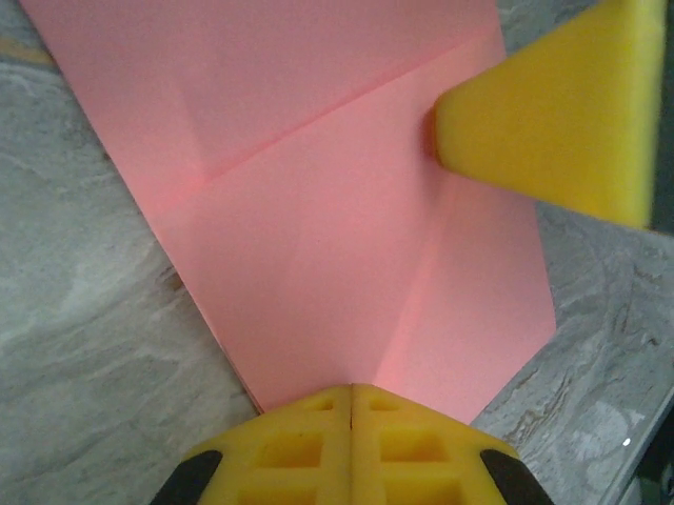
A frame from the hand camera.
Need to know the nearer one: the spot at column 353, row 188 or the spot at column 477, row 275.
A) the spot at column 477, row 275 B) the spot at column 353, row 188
B)
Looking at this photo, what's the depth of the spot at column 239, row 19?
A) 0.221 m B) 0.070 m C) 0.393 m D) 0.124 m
B)
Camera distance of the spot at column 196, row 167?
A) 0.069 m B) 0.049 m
A)
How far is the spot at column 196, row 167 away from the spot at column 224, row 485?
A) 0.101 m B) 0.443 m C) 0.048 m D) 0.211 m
C)
